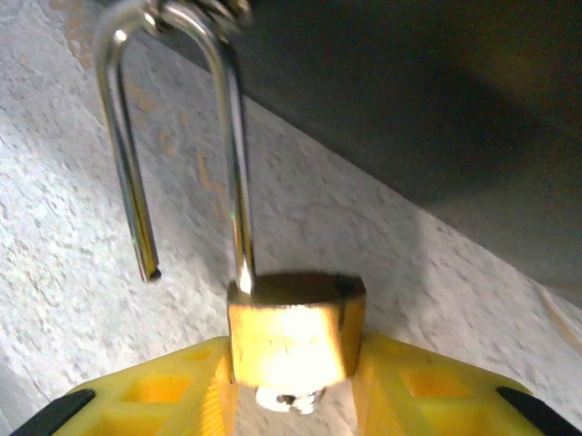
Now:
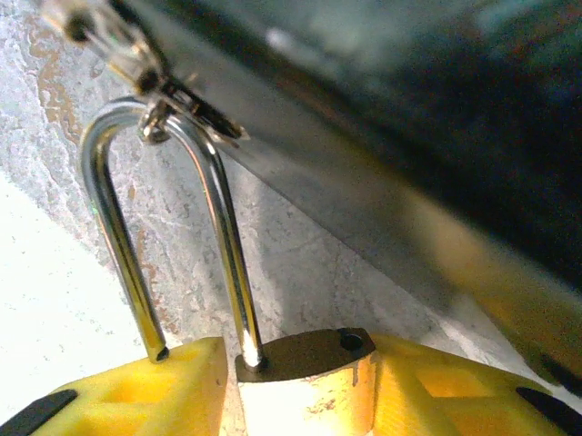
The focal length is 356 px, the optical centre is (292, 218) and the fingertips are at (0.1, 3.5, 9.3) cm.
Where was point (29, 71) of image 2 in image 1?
[53, 25]
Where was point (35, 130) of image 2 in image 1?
[73, 80]
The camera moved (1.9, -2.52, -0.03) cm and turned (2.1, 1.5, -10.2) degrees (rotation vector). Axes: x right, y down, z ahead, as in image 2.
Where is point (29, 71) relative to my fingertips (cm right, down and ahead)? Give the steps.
In image 1: (53, 25)
Lens distortion: small
Corrected for the turn = (53, 25) rotated by (-2.1, -1.5, 10.2) degrees = (81, -1)
Shift in y = -1 − 71 = -72 px
Pixels from centre = -1 − 218 = -219 px
Depth = (focal length × move down − pixels from centre × move ahead) / shift = (356 × (-2.52) − (-219) × (-0.03)) / (-72) = (-897.12 − 6.57) / (-72) = -903.69 / (-72) = 12.6 cm
Right of the camera = (x − centre x) × depth / focal length = (29 − 292) × 12.6 / 356 = -9.3 cm
Down from the camera = (y − centre y) × depth / focal length = (71 − 218) × 12.6 / 356 = -5.2 cm
Offset = (right, down, depth) − fingertips = (-9.3, -5.2, 12.6) − (0.1, 3.5, 9.3) = (-9.4, -8.7, 3.3) cm
Between the fingers? no
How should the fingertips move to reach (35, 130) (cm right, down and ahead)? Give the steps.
In image 1: (73, 80)
Lens distortion: small
Corrected for the turn = (73, 80) rotated by (-2.1, -1.5, 10.2) degrees = (90, 56)
Shift in y = 56 − 130 = -74 px
Pixels from centre = 56 − 218 = -162 px
Depth = (focal length × move down − pixels from centre × move ahead) / shift = (356 × (-2.52) − (-162) × (-0.03)) / (-74) = (-897.12 − 4.86) / (-74) = -901.98 / (-74) = 12.2 cm
Right of the camera = (x − centre x) × depth / focal length = (35 − 292) × 12.2 / 356 = -8.8 cm
Down from the camera = (y − centre y) × depth / focal length = (130 − 218) × 12.2 / 356 = -3.0 cm
Offset = (right, down, depth) − fingertips = (-8.8, -3.0, 12.2) − (0.1, 3.5, 9.3) = (-8.9, -6.5, 2.9) cm
Between the fingers? no
